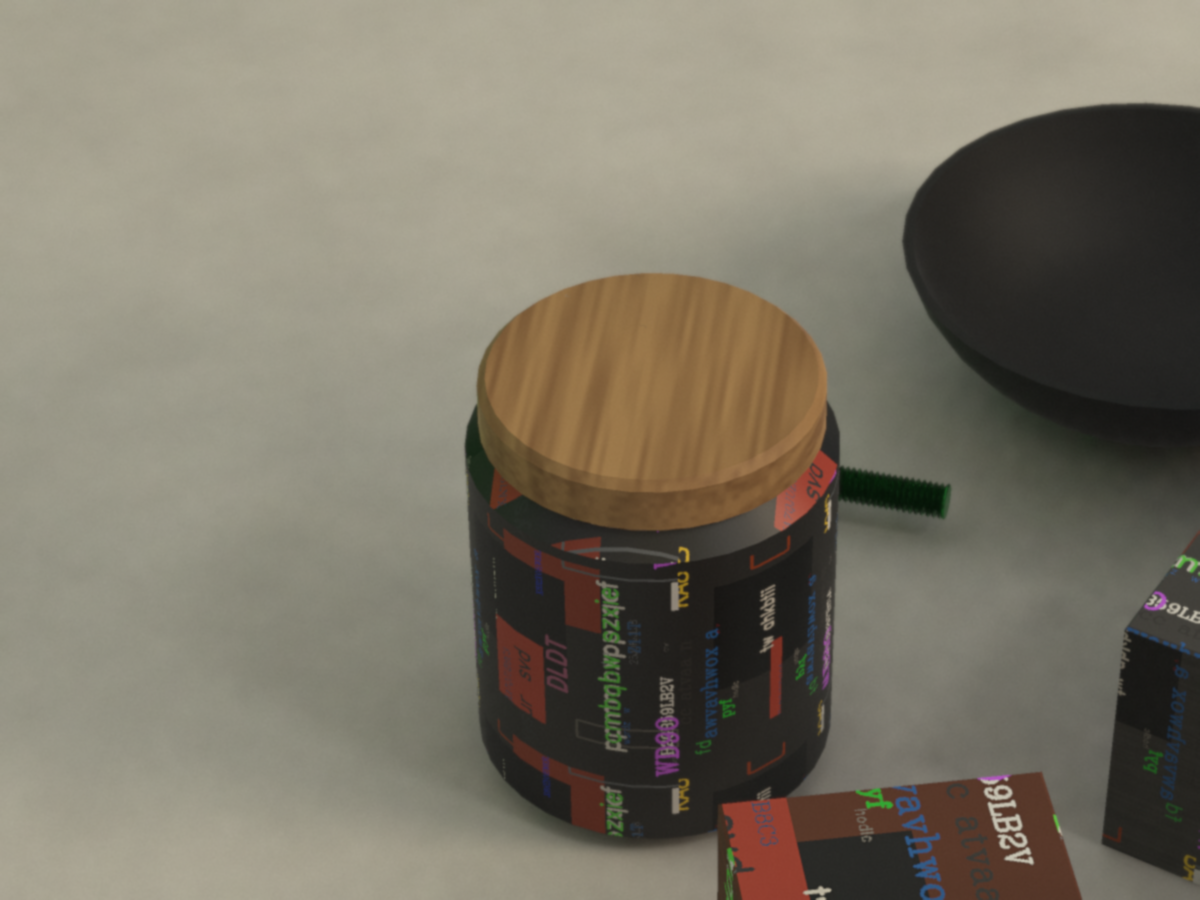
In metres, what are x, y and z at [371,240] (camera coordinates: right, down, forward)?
(-0.068, -0.062, 1.027)

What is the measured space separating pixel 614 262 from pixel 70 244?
0.535 ft

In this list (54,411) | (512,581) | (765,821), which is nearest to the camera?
(765,821)

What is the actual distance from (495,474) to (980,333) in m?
0.224

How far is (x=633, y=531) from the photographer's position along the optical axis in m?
0.771

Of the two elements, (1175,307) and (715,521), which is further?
(1175,307)

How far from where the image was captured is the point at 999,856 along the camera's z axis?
73.5 cm

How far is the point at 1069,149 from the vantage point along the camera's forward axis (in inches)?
39.47

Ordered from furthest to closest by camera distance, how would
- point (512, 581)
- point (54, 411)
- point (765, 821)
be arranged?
1. point (54, 411)
2. point (512, 581)
3. point (765, 821)

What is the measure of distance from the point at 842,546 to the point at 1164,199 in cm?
16.6

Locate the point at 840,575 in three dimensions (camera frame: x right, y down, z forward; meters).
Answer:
(0.063, 0.033, 0.907)

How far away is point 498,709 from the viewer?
829 mm

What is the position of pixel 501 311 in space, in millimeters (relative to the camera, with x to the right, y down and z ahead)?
(-29, -40, 999)

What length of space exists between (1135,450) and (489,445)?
23.5 cm

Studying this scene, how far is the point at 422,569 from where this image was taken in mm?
912

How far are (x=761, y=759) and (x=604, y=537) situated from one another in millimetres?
82

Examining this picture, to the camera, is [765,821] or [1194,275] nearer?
[765,821]

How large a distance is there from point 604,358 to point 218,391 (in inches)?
8.16

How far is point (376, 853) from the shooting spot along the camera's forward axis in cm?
83.2

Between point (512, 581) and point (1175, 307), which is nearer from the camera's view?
point (512, 581)

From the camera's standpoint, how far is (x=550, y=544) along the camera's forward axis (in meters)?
0.776

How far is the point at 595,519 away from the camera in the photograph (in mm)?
769

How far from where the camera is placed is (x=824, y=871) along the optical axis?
28.85 inches
